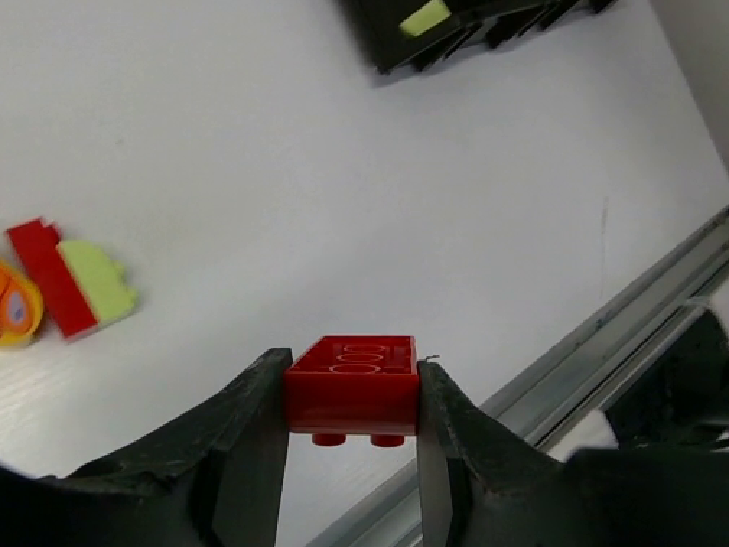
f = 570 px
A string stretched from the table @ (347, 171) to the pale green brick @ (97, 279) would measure 19.3 cm.
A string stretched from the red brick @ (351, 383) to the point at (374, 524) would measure 29.3 cm.
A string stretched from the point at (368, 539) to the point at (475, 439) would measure 33.3 cm.
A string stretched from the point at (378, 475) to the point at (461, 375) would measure 10.1 cm.
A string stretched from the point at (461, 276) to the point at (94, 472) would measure 39.8 cm.
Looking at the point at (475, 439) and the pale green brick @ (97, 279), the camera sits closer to the point at (475, 439).
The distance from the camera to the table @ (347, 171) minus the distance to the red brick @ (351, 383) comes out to 29.3 cm.
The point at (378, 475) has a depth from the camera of 38.8 cm.
